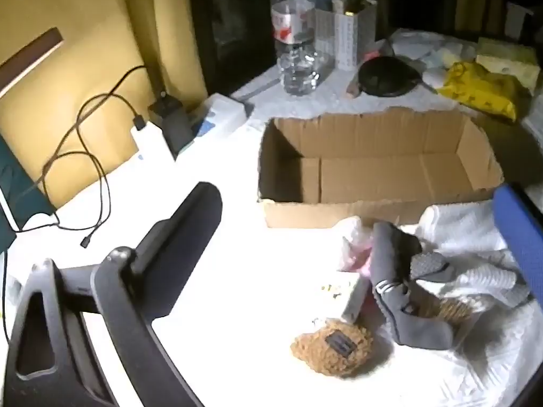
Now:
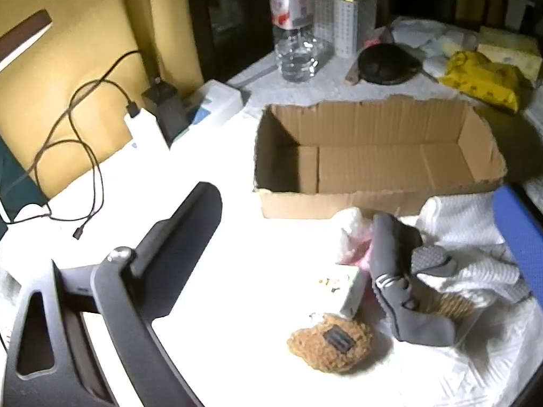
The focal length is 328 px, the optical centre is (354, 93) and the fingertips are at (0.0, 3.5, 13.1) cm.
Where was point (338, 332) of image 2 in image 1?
[339, 336]
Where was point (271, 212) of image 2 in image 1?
[274, 222]
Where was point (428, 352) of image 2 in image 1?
[427, 355]
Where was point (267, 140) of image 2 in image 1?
[270, 152]
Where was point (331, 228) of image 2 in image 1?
[333, 237]
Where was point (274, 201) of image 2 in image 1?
[277, 211]
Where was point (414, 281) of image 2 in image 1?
[413, 287]
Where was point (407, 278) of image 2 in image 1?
[406, 283]
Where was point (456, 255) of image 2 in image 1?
[454, 261]
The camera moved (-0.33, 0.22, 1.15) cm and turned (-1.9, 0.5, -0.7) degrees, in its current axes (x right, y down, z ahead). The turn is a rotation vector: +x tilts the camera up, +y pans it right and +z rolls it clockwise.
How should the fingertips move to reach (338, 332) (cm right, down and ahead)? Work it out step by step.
In image 1: (339, 336)
Lens distortion: too large to triangulate
Depth ≈ 21.5 cm
Right of the camera ≈ -1.3 cm
Down from the camera ≈ 19.5 cm
From the fingertips = (right, down, depth) - fingertips = (-1.3, 19.5, 21.5) - (0.0, 3.5, 13.1) = (-1.3, 16.0, 8.4) cm
If I closed now, would that point be between the fingertips? no
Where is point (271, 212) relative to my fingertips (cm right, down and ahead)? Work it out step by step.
In image 1: (274, 222)
Lens distortion: too large to triangulate
Depth ≈ 31.9 cm
Right of the camera ≈ -8.7 cm
Down from the camera ≈ 12.5 cm
From the fingertips = (right, down, depth) - fingertips = (-8.7, 12.5, 31.9) - (0.0, 3.5, 13.1) = (-8.7, 9.0, 18.8) cm
If I closed now, would that point be between the fingertips? no
